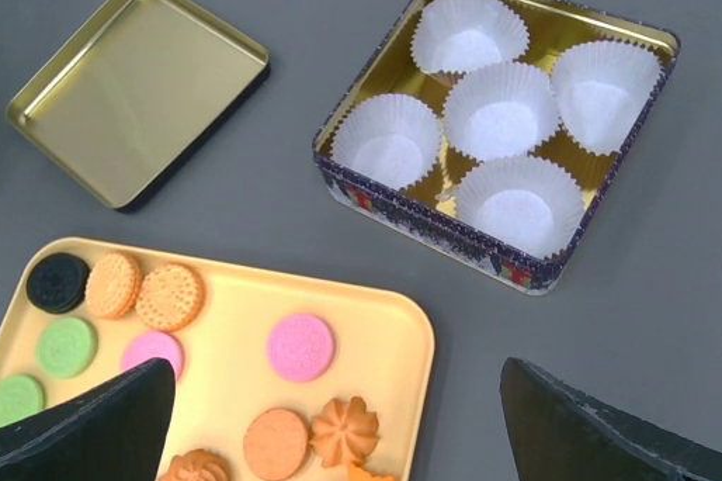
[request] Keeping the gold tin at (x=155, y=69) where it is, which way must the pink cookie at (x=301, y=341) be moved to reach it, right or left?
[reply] Left.
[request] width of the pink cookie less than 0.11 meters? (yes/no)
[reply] Yes.
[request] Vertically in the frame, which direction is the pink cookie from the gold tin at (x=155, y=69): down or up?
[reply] Down.
